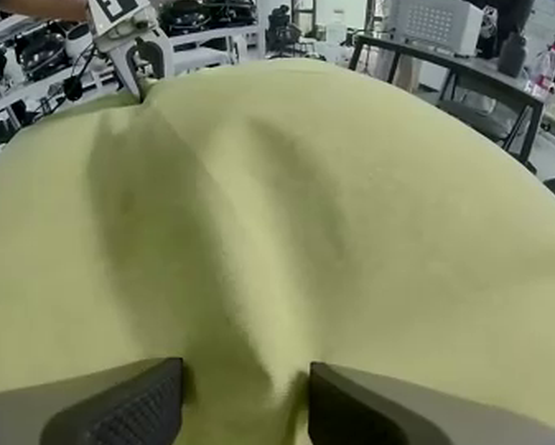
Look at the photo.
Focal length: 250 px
Depth to the cloth at pixel (280, 208), please. I need it in m. No need to be exact. Digits only. 0.18
Depth of point (391, 216) from the viewer (m)? No need to be exact. Digits only. 0.17
How much farther than point (351, 376) is point (353, 170) from the camera (m)? No need to be exact. Digits only. 0.11
Can you tell how far point (279, 14) is from the camera (m)? No need to be exact. Digits only. 4.21
Order point (190, 12) and point (340, 325) by distance to the camera: which is closest? point (340, 325)
Judge whether point (429, 361) lies more than 0.2 meters away from the camera. Reply YES or NO. NO
